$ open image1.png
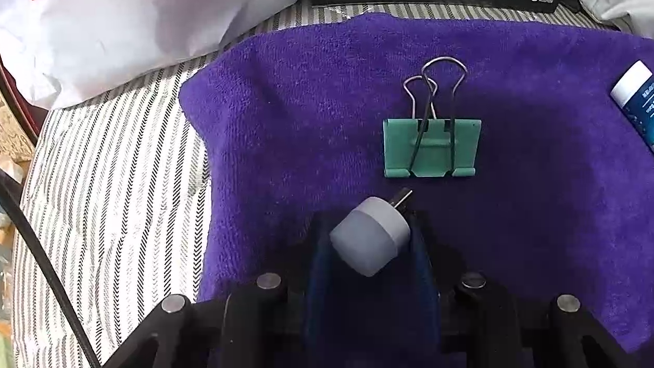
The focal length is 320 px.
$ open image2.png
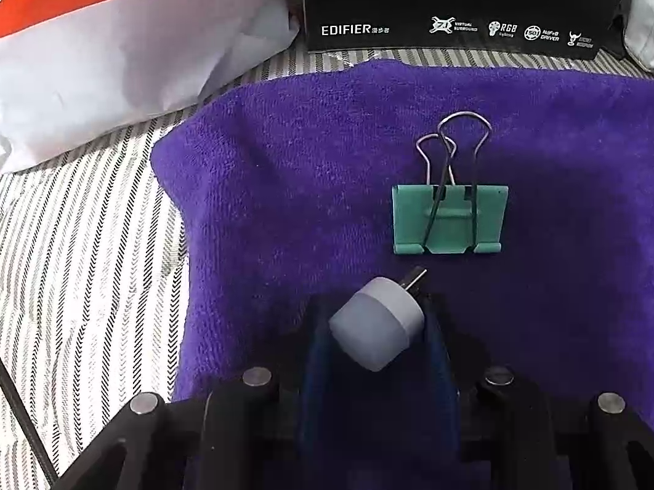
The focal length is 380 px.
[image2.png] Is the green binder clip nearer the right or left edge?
right
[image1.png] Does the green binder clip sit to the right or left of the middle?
right
